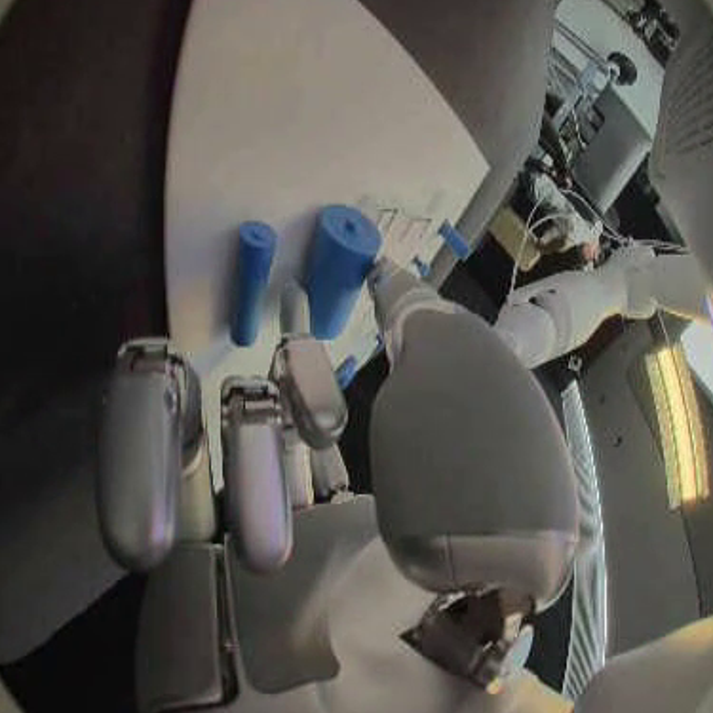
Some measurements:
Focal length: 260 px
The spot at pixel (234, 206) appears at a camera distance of 0.08 metres.
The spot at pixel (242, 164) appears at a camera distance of 0.07 metres.
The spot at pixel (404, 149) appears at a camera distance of 0.13 metres.
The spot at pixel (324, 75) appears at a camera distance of 0.07 metres.
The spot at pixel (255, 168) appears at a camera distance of 0.08 metres.
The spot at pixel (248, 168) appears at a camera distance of 0.08 metres.
